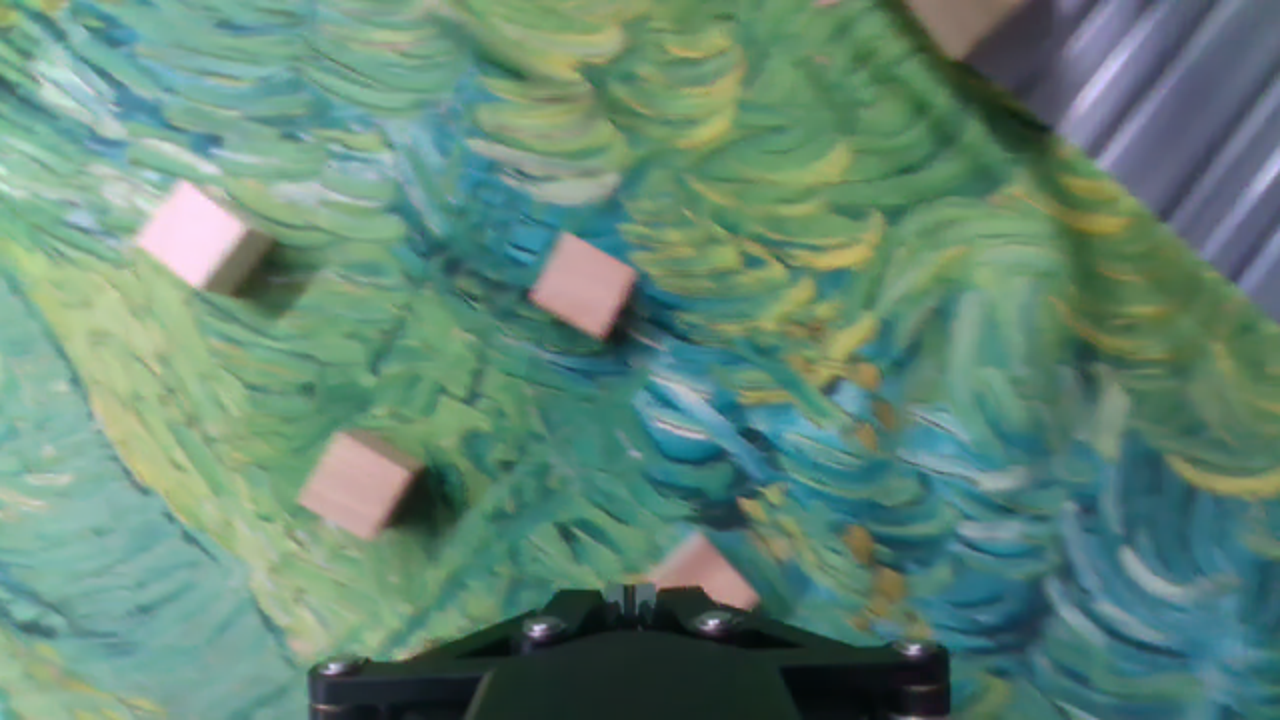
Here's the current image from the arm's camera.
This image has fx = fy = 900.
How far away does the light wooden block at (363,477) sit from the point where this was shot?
0.332 m
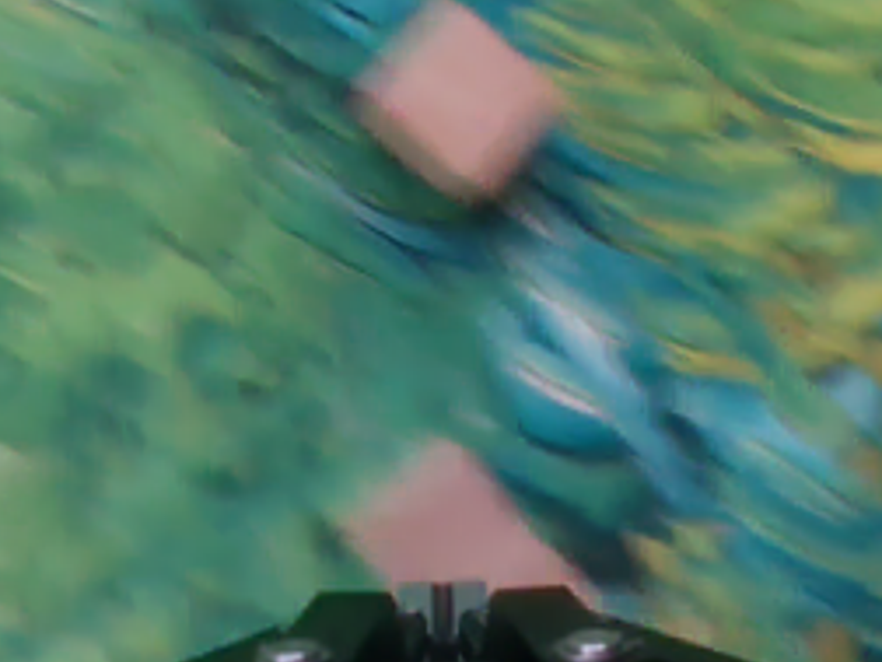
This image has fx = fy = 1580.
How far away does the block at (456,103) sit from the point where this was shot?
0.338 m
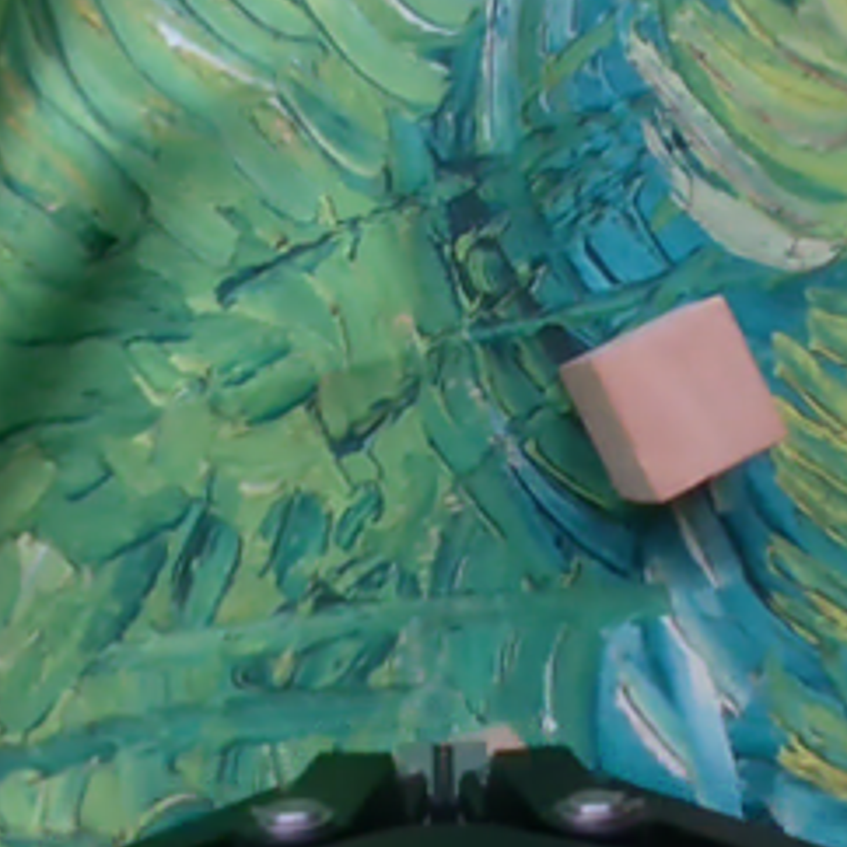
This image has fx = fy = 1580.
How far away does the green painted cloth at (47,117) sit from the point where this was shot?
0.308 m
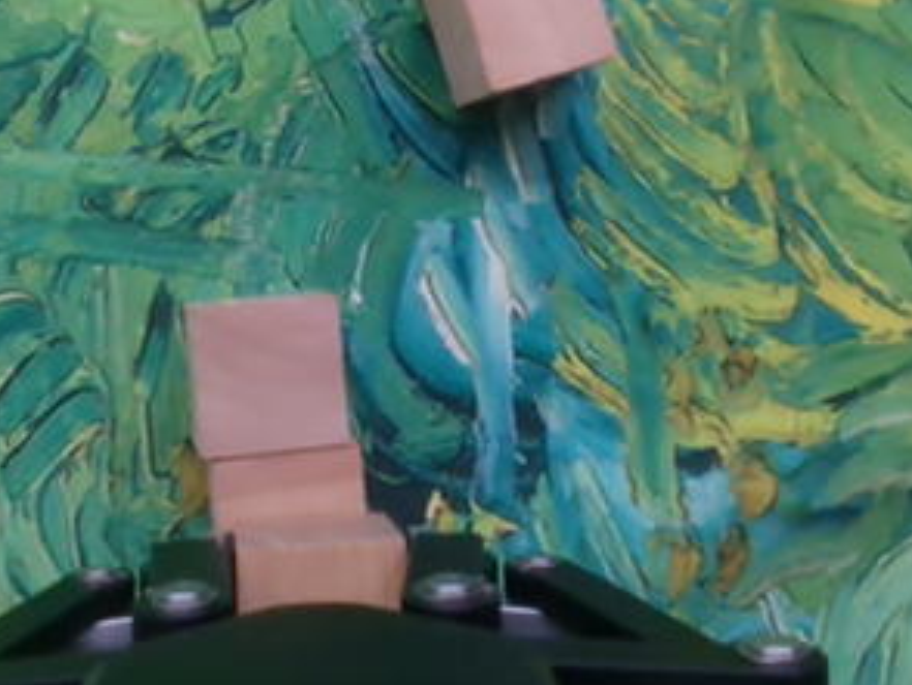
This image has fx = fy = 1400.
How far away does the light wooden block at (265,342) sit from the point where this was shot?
0.280 m
